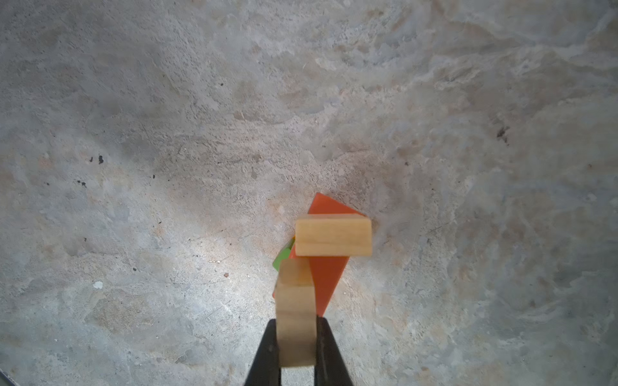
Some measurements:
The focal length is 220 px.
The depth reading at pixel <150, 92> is 0.18 m.
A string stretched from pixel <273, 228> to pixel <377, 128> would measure 0.11 m.
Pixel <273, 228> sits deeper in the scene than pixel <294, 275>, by 0.09 m.
